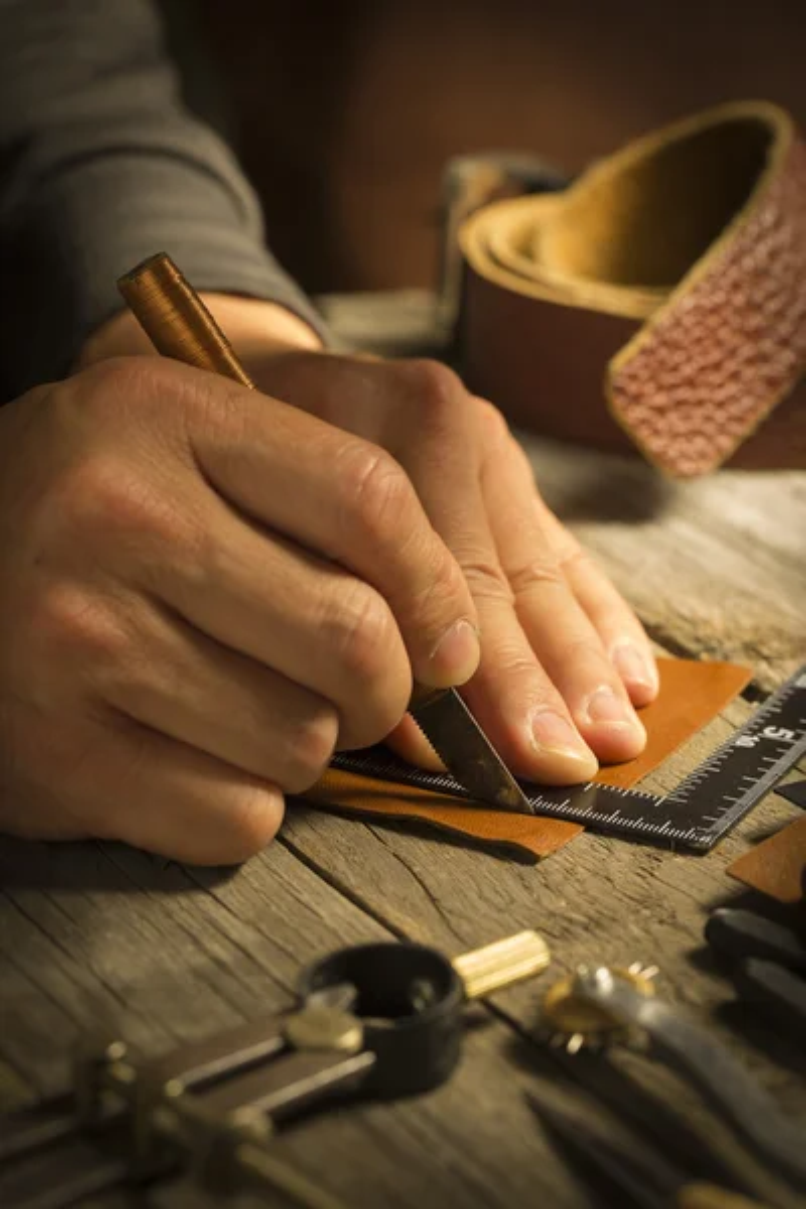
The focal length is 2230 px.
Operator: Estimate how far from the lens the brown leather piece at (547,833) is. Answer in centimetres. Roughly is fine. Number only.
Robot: 50
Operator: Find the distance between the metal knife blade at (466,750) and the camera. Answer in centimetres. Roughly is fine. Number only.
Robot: 51
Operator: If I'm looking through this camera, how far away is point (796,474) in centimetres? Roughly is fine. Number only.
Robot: 72
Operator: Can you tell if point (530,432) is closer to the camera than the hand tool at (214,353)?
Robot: No.
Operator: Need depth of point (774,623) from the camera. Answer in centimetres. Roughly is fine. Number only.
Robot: 61
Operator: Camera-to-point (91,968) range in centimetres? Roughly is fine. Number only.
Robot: 45
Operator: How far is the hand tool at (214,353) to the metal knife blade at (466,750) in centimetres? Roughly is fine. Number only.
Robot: 11
